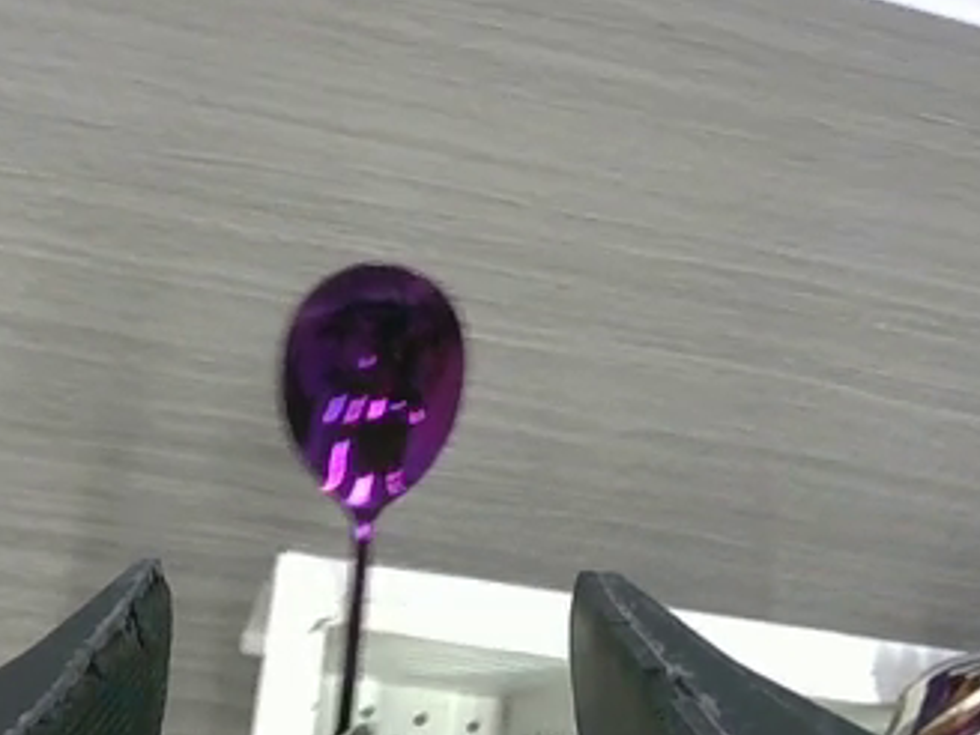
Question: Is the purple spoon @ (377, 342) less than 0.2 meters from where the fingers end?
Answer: Yes.

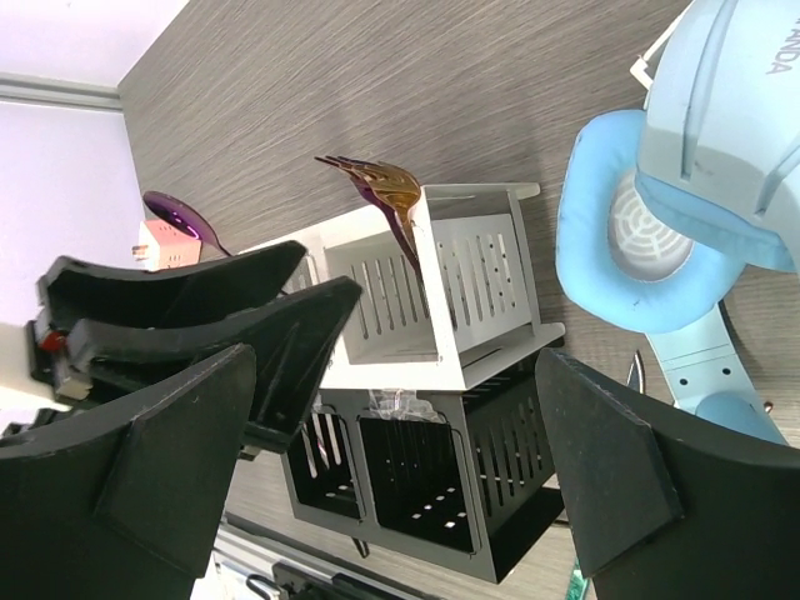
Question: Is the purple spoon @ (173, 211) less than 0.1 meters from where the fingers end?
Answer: No.

